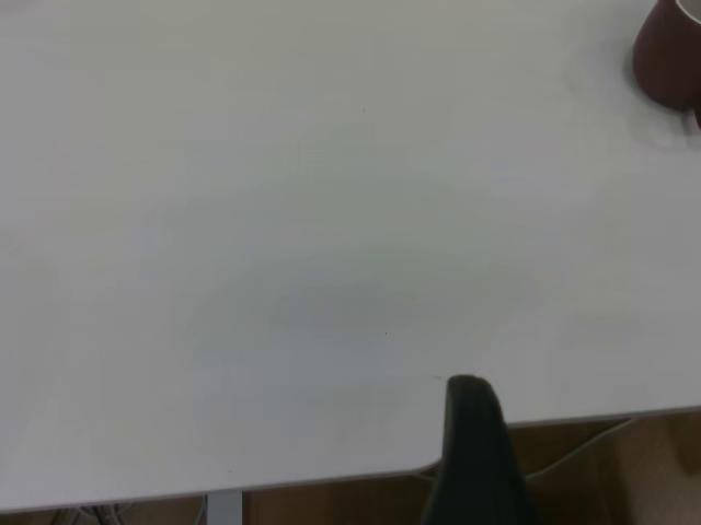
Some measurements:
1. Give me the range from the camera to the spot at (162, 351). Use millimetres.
485
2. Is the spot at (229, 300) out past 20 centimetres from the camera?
yes
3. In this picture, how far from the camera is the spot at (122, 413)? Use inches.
18.4
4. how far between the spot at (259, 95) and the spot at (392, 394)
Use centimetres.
28.3
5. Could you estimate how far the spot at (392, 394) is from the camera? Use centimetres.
47.1
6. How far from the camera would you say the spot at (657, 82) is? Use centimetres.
55.1
